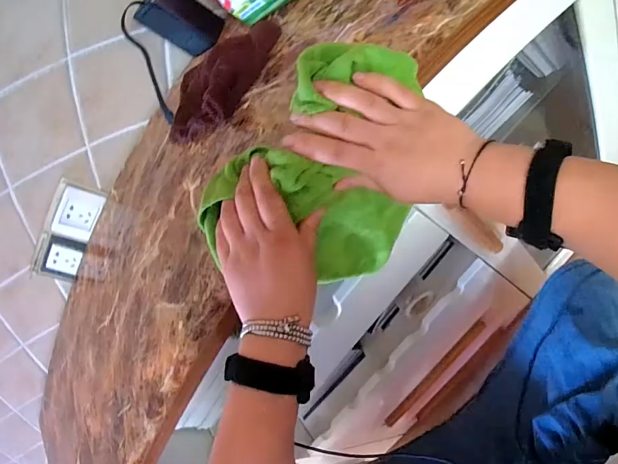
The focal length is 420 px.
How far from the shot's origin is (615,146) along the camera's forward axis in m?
0.615

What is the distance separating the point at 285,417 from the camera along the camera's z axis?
30.1 centimetres

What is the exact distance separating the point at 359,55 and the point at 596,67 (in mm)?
375

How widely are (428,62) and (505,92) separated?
0.268 metres

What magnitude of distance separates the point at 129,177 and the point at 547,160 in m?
0.575

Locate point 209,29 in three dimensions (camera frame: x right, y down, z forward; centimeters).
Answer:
(-17.1, -30.1, 57.3)

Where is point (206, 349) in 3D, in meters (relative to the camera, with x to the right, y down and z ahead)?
(-0.108, 0.110, 0.405)

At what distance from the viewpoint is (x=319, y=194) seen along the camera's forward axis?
34.9 cm

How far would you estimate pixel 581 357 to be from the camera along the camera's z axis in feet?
1.384

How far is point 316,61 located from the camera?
31.4 centimetres

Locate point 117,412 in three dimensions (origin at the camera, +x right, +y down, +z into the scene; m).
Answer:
(-0.267, 0.207, 0.472)

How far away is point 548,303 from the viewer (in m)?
0.516

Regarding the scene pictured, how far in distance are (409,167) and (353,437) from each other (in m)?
0.638

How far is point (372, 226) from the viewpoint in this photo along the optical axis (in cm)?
40.7

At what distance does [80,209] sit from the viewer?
675 mm

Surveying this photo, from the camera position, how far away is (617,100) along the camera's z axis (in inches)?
20.21
